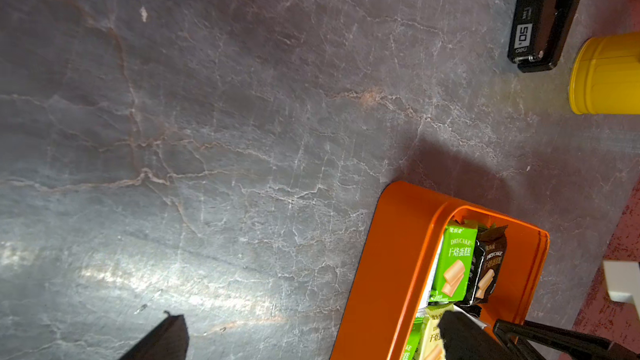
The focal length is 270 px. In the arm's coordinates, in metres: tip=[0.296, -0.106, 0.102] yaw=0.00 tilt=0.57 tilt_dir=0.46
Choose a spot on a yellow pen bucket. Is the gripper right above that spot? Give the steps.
Yellow pen bucket: pixel (613, 63)
Going straight down, the gripper lands at: (245, 229)
Gap right in the picture ≈ 0.420 m
Gap up in the picture ≈ 0.116 m
Picture right, in the arm's axes = (cos(yaw), sin(yaw)) = (cos(0.00), sin(0.00)) = (1.000, 0.000)
Picture up, in the arm's axes = (-sin(yaw), cos(yaw)) = (0.000, 1.000)
Move = gap right × picture right + gap up × picture up = 0.420 × (1.000, 0.000) + 0.116 × (0.000, 1.000) = (0.420, 0.116) m
New position = tip + move = (0.296, -0.106) + (0.420, 0.116) = (0.716, 0.010) m
Distance to move = √(0.420² + 0.116²) = 0.436 m
Lined up (within 0.02 m)? 0.436 ≥ 0.02, so no
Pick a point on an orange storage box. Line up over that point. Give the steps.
Orange storage box: pixel (414, 213)
Going straight down, the gripper lands at: (245, 229)
Gap right in the picture ≈ 0.115 m
Gap up in the picture ≈ -0.001 m
Picture right, in the arm's axes = (cos(yaw), sin(yaw)) = (cos(0.00), sin(0.00)) = (1.000, 0.000)
Picture up, in the arm's axes = (-sin(yaw), cos(yaw)) = (0.000, 1.000)
Move = gap right × picture right + gap up × picture up = 0.115 × (1.000, 0.000) + (-0.001) × (0.000, 1.000) = (0.115, -0.001) m
New position = tip + move = (0.296, -0.106) + (0.115, -0.001) = (0.411, -0.107) m
Distance to move = √(0.115² + (-0.001)²) = 0.115 m
Lined up to begin with (within 0.02 m)? 0.115 ≥ 0.02, so no
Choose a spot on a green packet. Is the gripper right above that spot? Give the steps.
Green packet: pixel (454, 263)
Going straight down, the gripper lands at: (245, 229)
Gap right in the picture ≈ 0.179 m
Gap up in the picture ≈ -0.059 m
Picture right, in the arm's axes = (cos(yaw), sin(yaw)) = (cos(0.00), sin(0.00)) = (1.000, 0.000)
Picture up, in the arm's axes = (-sin(yaw), cos(yaw)) = (0.000, 1.000)
Move = gap right × picture right + gap up × picture up = 0.179 × (1.000, 0.000) + (-0.059) × (0.000, 1.000) = (0.179, -0.059) m
New position = tip + move = (0.296, -0.106) + (0.179, -0.059) = (0.475, -0.165) m
Distance to move = √(0.179² + (-0.059)²) = 0.188 m
Lined up (within 0.02 m)? 0.188 ≥ 0.02, so no
